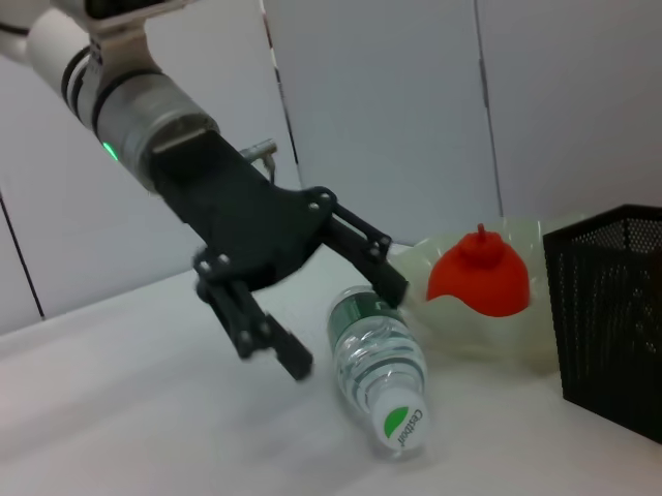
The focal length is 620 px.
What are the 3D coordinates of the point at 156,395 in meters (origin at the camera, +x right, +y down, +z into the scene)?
(-0.151, 0.121, 0.524)

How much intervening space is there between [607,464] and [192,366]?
1.177ft

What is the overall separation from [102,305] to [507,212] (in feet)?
1.691

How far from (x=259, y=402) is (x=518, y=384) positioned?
7.47 inches

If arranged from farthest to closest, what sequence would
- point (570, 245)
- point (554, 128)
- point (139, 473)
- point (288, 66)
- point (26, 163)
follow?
point (288, 66)
point (26, 163)
point (554, 128)
point (139, 473)
point (570, 245)

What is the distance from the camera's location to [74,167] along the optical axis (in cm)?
78.5

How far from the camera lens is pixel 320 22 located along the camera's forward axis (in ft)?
2.599

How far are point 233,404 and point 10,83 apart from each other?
19.66 inches

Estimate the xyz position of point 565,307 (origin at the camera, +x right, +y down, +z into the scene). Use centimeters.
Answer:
(13.4, 3.4, 37.3)

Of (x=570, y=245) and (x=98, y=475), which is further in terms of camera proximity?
(x=98, y=475)

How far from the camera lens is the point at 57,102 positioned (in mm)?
762

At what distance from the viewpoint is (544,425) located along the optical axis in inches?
14.86

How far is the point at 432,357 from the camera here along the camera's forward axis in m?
0.489

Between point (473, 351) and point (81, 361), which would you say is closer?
point (473, 351)

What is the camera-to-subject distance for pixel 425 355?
19.41 inches

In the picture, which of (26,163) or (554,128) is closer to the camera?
(554,128)

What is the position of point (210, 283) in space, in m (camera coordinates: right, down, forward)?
(-0.066, 0.018, 0.326)

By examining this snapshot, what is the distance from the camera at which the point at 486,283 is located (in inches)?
19.73

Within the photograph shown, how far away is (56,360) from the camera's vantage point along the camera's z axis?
65.0 centimetres

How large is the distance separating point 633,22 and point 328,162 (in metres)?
0.479

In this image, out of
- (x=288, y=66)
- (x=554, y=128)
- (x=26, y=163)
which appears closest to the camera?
(x=554, y=128)

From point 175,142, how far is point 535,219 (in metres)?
0.355

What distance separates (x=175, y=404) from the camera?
0.501 metres
